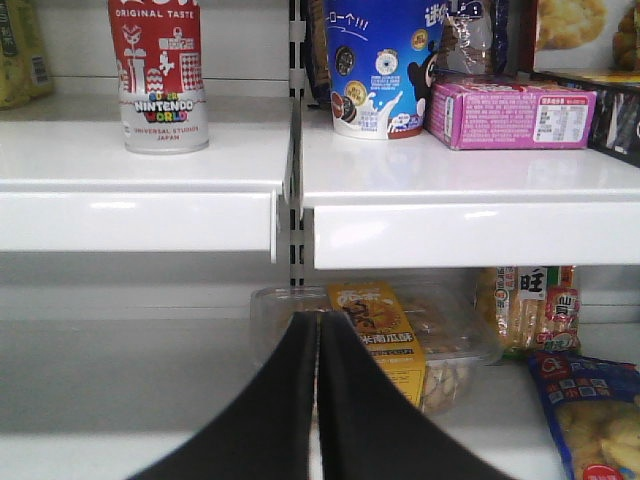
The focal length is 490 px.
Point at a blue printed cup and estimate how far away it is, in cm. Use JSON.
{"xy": [383, 42], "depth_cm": 32.0}
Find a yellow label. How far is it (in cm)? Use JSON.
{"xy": [372, 305], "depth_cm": 53.0}
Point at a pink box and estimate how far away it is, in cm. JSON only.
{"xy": [476, 112], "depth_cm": 30.4}
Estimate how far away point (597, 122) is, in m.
0.313
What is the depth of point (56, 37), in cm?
54.1
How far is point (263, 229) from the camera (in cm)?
24.8
